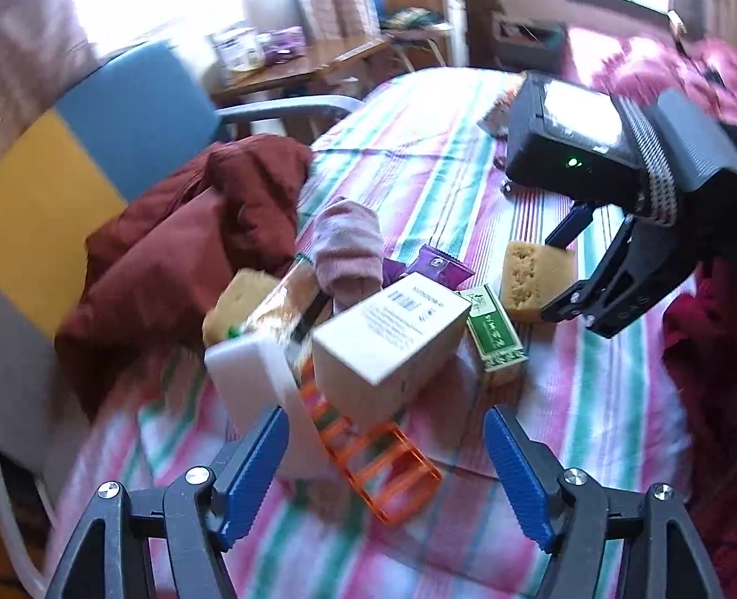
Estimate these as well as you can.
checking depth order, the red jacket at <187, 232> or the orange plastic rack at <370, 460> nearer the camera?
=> orange plastic rack
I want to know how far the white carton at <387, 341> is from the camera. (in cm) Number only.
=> 18.6
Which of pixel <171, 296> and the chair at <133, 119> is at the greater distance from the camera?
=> chair at <133, 119>
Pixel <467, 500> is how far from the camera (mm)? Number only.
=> 178
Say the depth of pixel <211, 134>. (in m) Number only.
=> 0.799
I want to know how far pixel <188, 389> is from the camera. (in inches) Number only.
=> 10.7
